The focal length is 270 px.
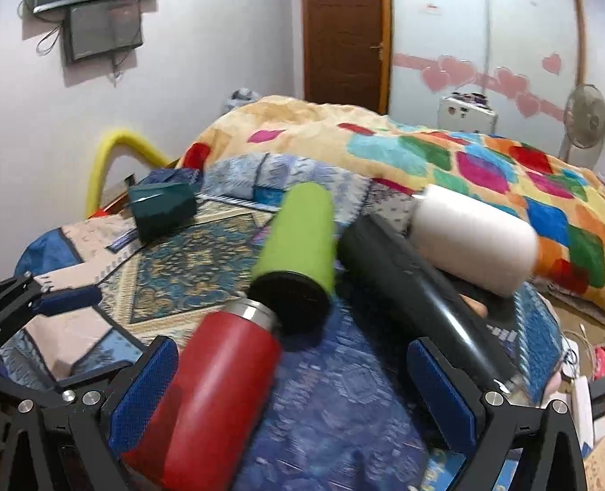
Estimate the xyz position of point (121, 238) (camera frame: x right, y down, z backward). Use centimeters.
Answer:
(-25.4, -1.4, -32.6)

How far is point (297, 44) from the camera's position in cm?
222.7

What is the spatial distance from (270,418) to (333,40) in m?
2.875

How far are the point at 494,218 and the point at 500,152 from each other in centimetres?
75.7

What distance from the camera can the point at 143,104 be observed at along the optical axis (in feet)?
3.635

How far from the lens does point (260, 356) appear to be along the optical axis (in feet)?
0.466

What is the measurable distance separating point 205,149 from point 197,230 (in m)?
0.474

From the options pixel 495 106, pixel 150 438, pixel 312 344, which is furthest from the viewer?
pixel 495 106

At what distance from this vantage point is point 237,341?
140 millimetres

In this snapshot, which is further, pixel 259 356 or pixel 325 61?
pixel 325 61

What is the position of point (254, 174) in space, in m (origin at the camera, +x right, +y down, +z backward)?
(-0.100, -0.151, -0.558)

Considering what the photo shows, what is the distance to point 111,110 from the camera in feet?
3.117

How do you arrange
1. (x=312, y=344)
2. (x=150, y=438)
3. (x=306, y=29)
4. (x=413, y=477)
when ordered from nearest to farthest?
(x=150, y=438) → (x=413, y=477) → (x=312, y=344) → (x=306, y=29)

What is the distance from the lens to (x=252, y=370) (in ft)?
0.439

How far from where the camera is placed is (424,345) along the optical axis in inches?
3.81

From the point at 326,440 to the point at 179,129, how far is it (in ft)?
5.461

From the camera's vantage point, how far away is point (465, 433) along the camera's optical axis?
0.185ft

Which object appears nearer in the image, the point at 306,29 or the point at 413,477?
the point at 413,477

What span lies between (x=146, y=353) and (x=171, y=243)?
0.253 metres

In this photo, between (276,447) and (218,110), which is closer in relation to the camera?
(276,447)

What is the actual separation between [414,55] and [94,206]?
216.2 centimetres

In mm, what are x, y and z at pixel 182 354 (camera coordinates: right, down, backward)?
(-67, 61, -135)

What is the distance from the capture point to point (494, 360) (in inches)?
4.73
